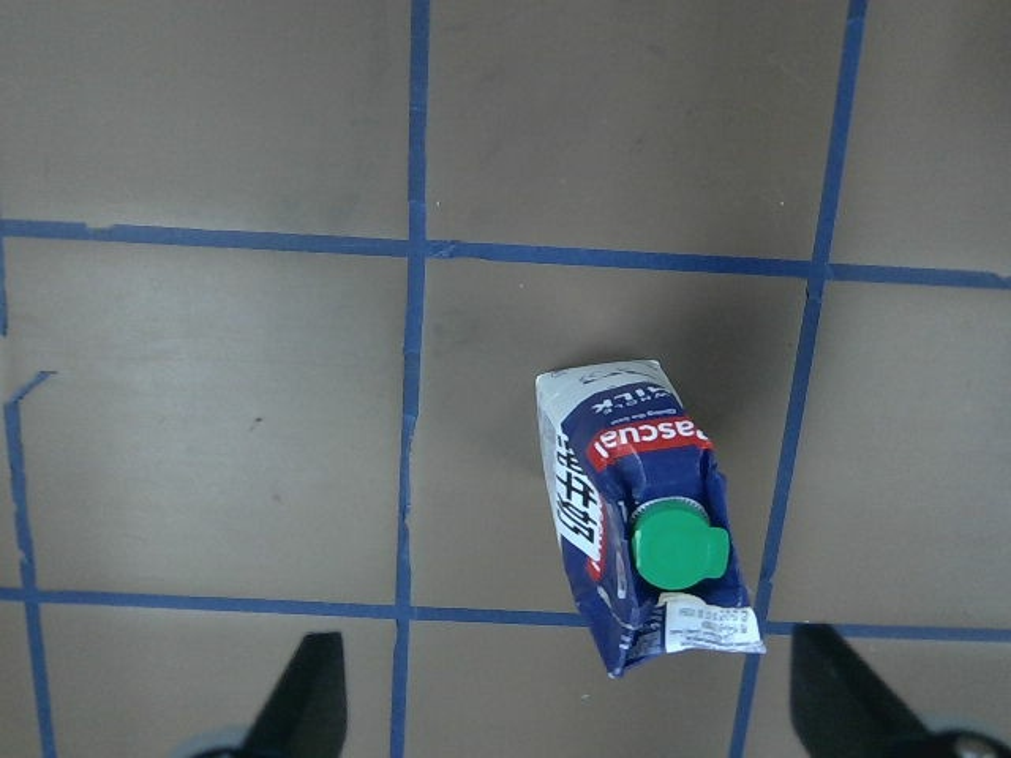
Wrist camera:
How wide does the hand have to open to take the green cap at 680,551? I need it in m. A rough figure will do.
0.03 m.
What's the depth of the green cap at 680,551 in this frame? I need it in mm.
267 mm.
